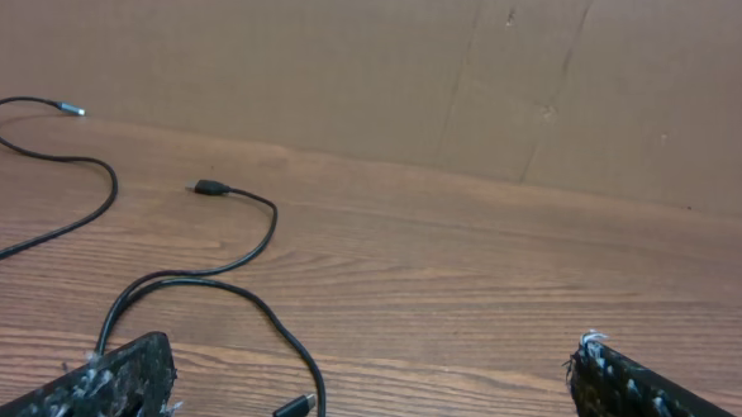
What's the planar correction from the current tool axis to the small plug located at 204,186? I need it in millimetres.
left by 193 mm; down by 103 mm
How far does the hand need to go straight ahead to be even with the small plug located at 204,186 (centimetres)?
34.9 cm
